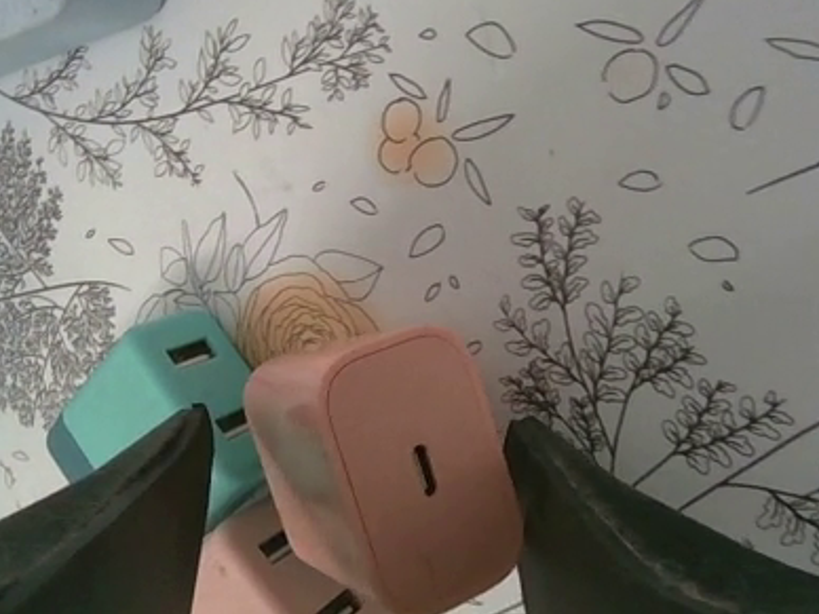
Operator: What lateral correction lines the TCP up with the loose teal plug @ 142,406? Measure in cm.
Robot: 4.4 centimeters to the left
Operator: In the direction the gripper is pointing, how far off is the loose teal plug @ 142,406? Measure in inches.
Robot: about 0.6 inches
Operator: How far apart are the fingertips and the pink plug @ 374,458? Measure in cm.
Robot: about 3.1 centimeters
